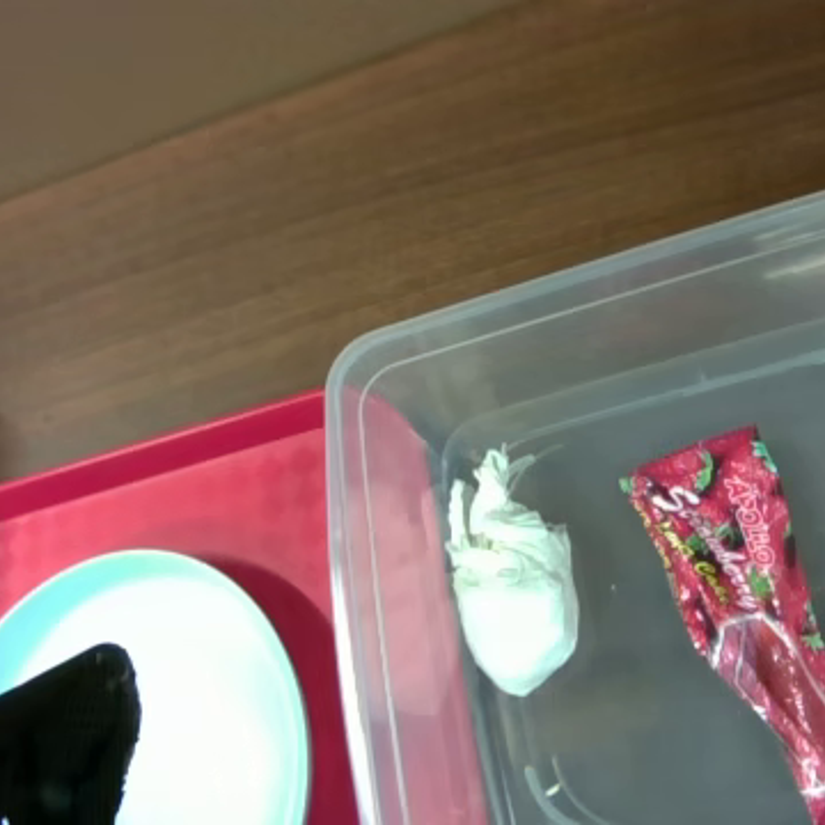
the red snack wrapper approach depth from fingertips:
17 cm
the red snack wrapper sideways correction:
8 cm to the right
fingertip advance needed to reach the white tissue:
16 cm
